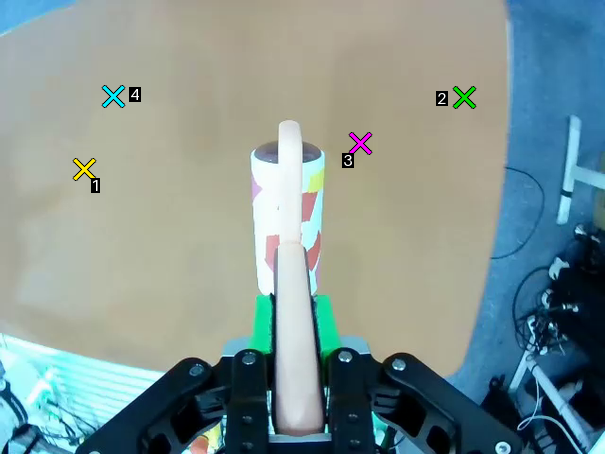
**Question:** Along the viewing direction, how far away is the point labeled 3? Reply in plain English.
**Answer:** The depth is 387 millimeters.

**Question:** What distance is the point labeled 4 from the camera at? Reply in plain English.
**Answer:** 382 millimeters, roughly.

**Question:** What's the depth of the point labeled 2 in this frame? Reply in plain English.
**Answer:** Close to 361 millimeters.

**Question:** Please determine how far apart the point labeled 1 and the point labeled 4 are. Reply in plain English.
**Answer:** ~113 millimeters

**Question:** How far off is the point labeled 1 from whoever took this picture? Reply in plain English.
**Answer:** The point labeled 1 sits about 413 millimeters away.

